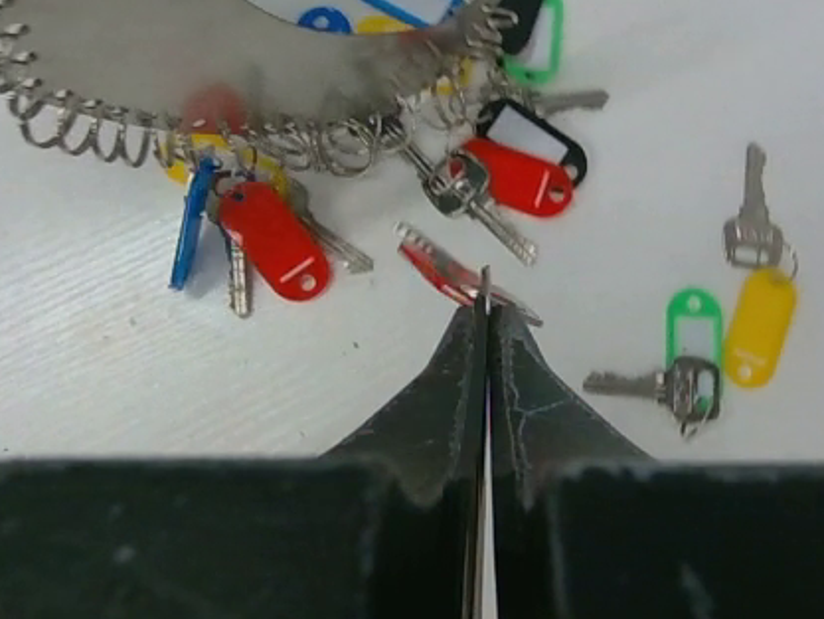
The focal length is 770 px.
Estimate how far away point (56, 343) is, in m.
0.265
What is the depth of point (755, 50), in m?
0.330
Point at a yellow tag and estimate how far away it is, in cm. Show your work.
Location: (769, 297)
Endpoints: (741, 386), (776, 270)
Apparent size = sqrt((776 - 741)^2 + (386 - 270)^2) = 121 px
Actual size ≈ 4.8 cm
Depth = focal length * actual size / apparent size = 770 * 4.8 / 121 = 30.5 cm
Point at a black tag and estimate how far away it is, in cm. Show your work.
Location: (506, 121)
Endpoints: (481, 110), (587, 164)
Apparent size = sqrt((587 - 481)^2 + (164 - 110)^2) = 119 px
Actual size ≈ 4.7 cm
Depth = focal length * actual size / apparent size = 770 * 4.7 / 119 = 30.4 cm
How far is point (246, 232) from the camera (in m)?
0.270
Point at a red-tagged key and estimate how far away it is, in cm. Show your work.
Location: (255, 218)
Endpoints: (232, 188), (317, 294)
Apparent size = sqrt((317 - 232)^2 + (294 - 188)^2) = 136 px
Actual size ≈ 4.8 cm
Depth = focal length * actual size / apparent size = 770 * 4.8 / 136 = 27.2 cm
